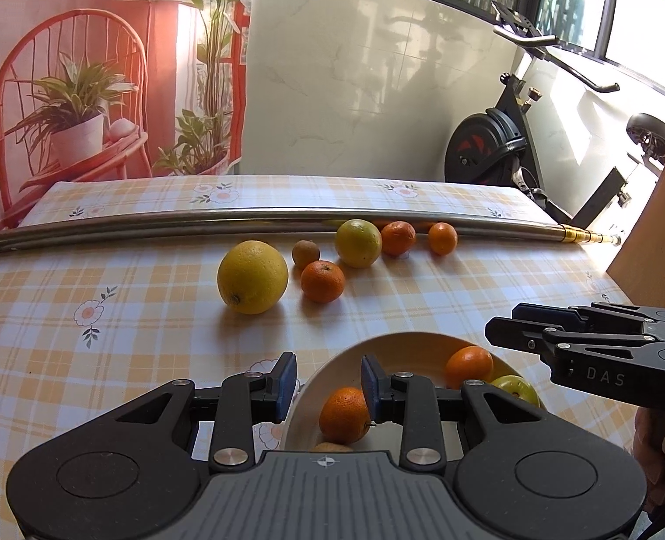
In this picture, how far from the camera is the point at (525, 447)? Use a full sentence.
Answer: Seen from the camera, the point at (525, 447) lies at a depth of 5.5 centimetres.
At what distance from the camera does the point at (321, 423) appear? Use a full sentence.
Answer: The point at (321, 423) sits 17.5 centimetres from the camera.
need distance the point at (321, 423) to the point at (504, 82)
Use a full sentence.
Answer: The real-world distance between the point at (321, 423) and the point at (504, 82) is approximately 136.7 centimetres.
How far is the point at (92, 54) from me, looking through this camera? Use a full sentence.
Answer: From where the picture was taken, the point at (92, 54) is about 41.3 centimetres away.
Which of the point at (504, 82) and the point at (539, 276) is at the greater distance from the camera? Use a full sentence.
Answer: For the point at (504, 82) versus the point at (539, 276), the deeper object is the point at (504, 82).
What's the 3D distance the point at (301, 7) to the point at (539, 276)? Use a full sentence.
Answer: The distance from the point at (301, 7) to the point at (539, 276) is 126.7 centimetres.
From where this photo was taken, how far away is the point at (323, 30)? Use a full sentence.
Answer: The z-distance from the camera to the point at (323, 30) is 106.5 centimetres.
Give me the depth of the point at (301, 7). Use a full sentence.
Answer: The range from the camera to the point at (301, 7) is 97.5 centimetres.
